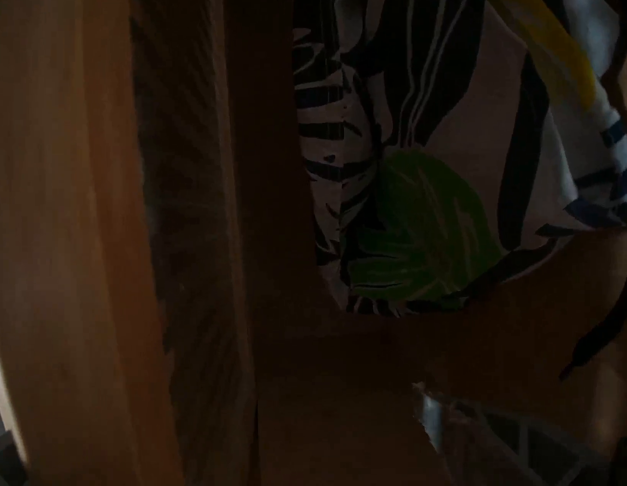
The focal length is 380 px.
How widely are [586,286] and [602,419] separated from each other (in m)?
0.06

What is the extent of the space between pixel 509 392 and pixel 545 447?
0.14 m

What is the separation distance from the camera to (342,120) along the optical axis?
0.701ft

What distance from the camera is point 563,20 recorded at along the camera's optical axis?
0.12 m

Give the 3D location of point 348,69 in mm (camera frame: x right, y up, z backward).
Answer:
(19, 90, -199)

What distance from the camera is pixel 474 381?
0.715ft

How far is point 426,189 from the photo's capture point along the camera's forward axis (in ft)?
0.67

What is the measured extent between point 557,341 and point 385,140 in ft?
0.46

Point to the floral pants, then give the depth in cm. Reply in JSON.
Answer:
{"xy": [405, 128], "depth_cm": 20.1}

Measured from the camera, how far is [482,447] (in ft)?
0.25

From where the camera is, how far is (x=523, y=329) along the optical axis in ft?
0.59

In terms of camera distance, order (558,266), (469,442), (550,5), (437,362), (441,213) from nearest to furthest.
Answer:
(469,442)
(550,5)
(558,266)
(441,213)
(437,362)

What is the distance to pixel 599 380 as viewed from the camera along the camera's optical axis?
0.14 meters

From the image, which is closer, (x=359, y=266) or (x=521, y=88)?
(x=521, y=88)

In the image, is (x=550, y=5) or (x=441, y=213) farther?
(x=441, y=213)

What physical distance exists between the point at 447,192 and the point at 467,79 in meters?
0.05

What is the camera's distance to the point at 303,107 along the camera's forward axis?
0.22 m

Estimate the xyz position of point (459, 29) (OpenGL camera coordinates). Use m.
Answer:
(0.059, 0.087, -0.149)
